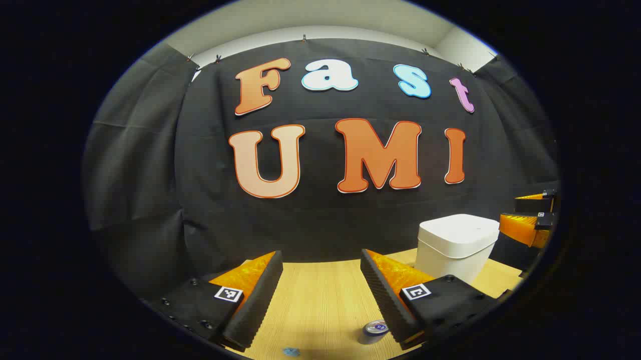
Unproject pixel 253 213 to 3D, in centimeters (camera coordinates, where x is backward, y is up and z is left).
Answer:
(-60.3, -13.5, 26.7)

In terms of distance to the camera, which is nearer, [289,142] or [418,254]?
[418,254]

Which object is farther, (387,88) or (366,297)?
(387,88)

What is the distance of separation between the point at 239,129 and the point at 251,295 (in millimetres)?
673

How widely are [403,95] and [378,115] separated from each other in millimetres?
188

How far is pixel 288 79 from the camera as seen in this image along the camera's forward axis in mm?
543

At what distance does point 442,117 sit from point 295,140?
69.1 centimetres

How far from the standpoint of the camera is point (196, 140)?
20.34 inches

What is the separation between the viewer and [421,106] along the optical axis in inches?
20.49

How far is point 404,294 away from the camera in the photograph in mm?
57

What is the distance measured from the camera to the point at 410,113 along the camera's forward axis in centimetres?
53.5

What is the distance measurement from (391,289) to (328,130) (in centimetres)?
57.4

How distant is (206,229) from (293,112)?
0.658 meters

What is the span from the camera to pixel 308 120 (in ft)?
1.832

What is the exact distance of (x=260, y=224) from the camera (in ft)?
1.989

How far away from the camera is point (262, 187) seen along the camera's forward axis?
59.1cm

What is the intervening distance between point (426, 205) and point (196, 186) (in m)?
0.981

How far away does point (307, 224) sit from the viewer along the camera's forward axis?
604mm

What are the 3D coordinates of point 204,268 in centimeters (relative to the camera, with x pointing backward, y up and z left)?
(-47.8, -42.5, 50.7)

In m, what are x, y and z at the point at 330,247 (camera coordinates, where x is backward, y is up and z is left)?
(-0.616, -0.298, -0.049)
